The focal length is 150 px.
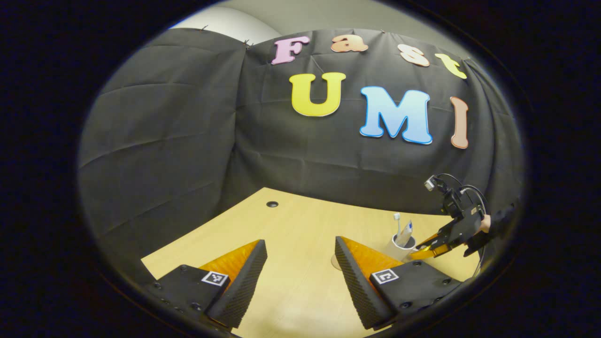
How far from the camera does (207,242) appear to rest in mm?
389

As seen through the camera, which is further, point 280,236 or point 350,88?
point 350,88

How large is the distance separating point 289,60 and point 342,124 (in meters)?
0.715

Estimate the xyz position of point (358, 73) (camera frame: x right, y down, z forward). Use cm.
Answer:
(37.4, -70.8, 70.6)

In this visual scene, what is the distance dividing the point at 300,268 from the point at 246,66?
59.61 inches

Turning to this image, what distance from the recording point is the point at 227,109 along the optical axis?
3.033ft

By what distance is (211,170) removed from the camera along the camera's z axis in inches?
35.11

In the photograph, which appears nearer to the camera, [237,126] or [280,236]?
[280,236]

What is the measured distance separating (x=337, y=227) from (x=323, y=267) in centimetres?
24.3

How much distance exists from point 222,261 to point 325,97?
0.979 m

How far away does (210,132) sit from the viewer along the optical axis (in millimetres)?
841

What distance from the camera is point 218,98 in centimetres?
82.3

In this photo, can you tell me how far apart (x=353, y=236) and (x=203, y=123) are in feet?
3.593

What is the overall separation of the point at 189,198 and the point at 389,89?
1.459 meters

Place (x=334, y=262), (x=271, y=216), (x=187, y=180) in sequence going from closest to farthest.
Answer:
(x=334, y=262) < (x=271, y=216) < (x=187, y=180)

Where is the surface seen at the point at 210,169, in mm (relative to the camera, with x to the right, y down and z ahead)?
(-623, -9, 884)

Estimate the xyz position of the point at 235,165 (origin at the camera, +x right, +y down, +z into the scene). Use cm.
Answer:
(-52.5, -5.3, 110.1)

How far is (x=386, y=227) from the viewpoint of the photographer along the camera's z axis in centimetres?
54.4

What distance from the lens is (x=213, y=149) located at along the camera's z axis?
0.891 m

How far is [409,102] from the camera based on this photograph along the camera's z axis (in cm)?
59.3

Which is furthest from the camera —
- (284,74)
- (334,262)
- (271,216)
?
(284,74)

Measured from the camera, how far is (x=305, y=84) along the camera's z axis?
0.832 metres

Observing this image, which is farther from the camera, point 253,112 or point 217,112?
point 253,112
